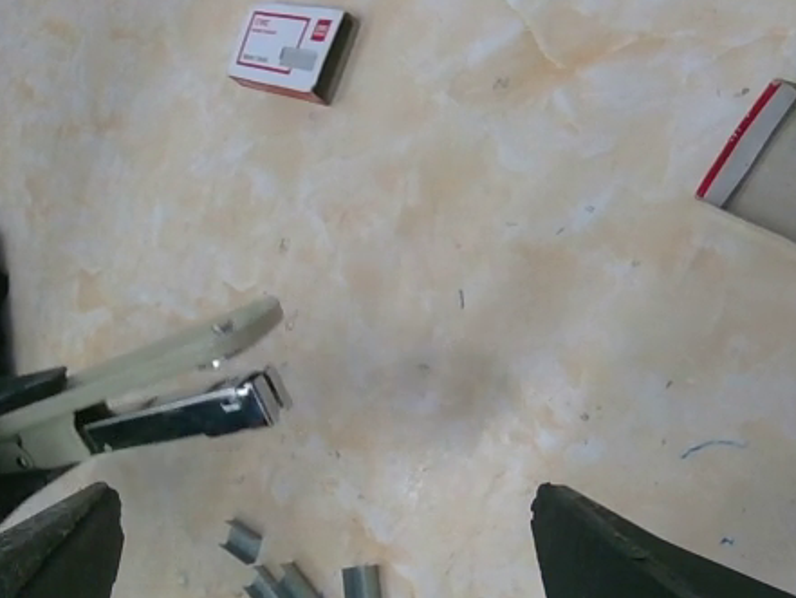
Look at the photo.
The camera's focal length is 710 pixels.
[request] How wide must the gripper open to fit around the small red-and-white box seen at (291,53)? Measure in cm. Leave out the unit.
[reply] 4.1
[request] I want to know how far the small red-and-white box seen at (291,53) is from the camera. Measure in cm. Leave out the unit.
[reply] 32.7
